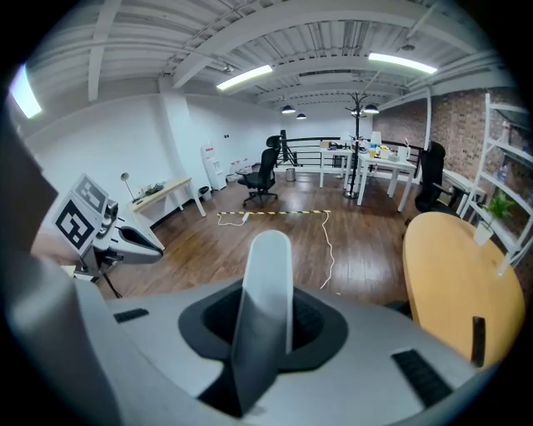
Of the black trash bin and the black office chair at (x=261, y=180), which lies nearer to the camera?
The black office chair, I think.
